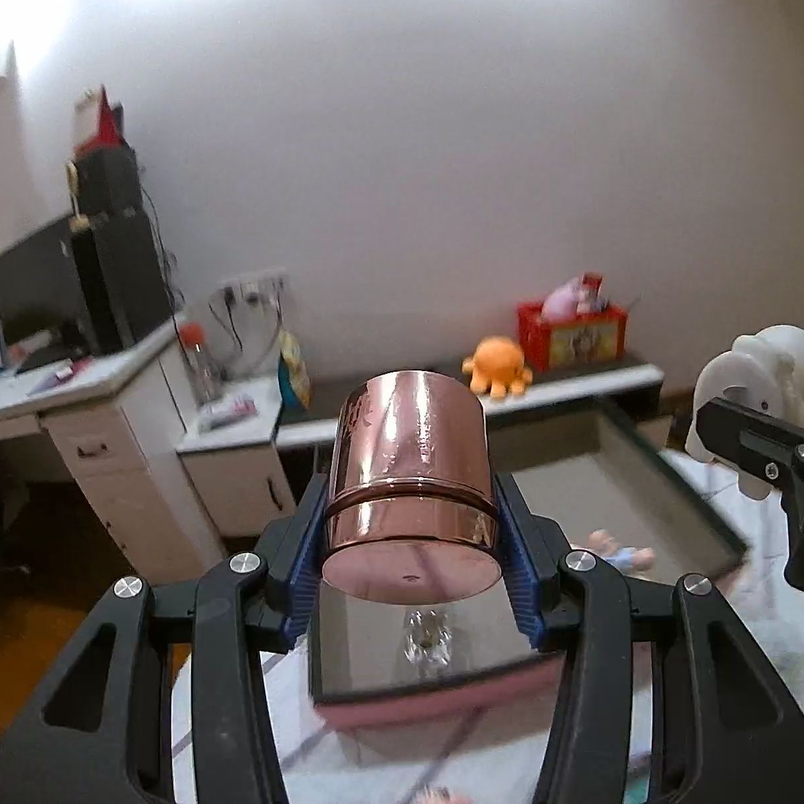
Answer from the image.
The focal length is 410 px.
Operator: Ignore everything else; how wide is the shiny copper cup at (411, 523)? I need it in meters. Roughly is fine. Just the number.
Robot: 0.04
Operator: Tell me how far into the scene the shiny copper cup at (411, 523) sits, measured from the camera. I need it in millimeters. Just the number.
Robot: 81
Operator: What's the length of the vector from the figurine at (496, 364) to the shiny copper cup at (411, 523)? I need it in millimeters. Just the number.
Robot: 1031
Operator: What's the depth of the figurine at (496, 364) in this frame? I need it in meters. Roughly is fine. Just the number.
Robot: 1.08
